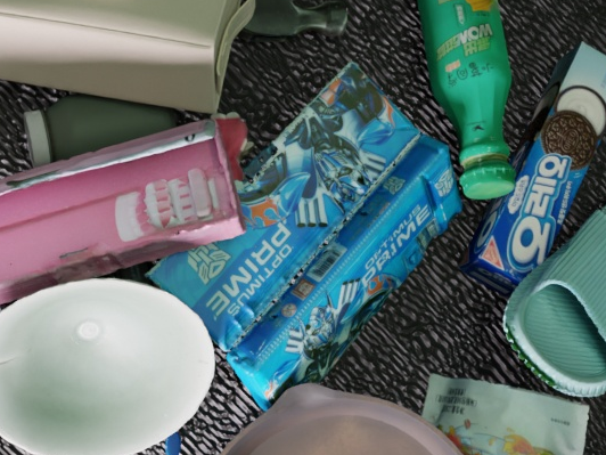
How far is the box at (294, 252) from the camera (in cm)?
80.9
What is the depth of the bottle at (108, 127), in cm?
80.2
